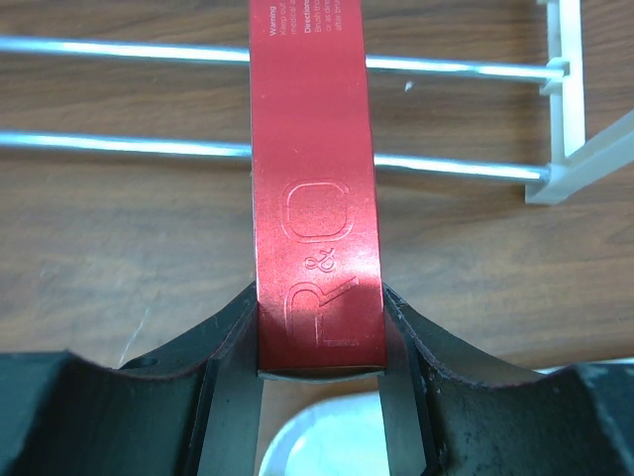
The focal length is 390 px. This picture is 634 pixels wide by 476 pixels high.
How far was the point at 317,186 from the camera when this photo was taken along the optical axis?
4.87 inches

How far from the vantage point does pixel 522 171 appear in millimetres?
199

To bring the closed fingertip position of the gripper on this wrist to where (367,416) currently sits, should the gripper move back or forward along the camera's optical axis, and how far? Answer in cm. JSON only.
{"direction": "forward", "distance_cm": 5.3}

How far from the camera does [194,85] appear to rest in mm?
242

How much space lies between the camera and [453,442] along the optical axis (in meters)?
0.061

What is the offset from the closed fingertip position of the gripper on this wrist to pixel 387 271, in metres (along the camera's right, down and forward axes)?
(0.037, -0.003, 0.071)

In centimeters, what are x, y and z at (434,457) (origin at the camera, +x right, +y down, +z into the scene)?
(2.0, 3.9, 7.0)

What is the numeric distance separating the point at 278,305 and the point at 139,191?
0.157m

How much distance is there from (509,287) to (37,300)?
0.882 ft

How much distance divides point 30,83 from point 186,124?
0.350 feet

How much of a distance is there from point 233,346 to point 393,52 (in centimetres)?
22.2

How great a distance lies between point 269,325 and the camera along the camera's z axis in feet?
0.384

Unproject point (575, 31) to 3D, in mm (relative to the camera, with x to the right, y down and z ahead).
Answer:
(135, -115, 207)

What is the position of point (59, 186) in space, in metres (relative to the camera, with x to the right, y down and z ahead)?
(-0.160, -0.034, 0.232)

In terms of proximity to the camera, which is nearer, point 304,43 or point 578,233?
point 304,43

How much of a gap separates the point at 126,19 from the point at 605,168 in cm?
29.0

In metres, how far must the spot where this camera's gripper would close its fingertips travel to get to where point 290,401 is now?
0.091

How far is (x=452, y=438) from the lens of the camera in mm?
60

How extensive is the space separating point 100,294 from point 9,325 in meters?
0.054

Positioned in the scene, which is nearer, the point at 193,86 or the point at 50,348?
the point at 50,348

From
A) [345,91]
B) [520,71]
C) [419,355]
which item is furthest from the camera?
[520,71]

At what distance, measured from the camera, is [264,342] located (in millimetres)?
116

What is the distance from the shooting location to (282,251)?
0.397ft

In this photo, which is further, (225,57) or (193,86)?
(193,86)

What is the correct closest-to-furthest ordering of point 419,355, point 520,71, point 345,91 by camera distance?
point 419,355, point 345,91, point 520,71

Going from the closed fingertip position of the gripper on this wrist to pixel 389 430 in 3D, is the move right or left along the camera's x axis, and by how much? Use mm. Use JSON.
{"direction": "right", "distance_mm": 20}

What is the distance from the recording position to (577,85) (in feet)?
0.663
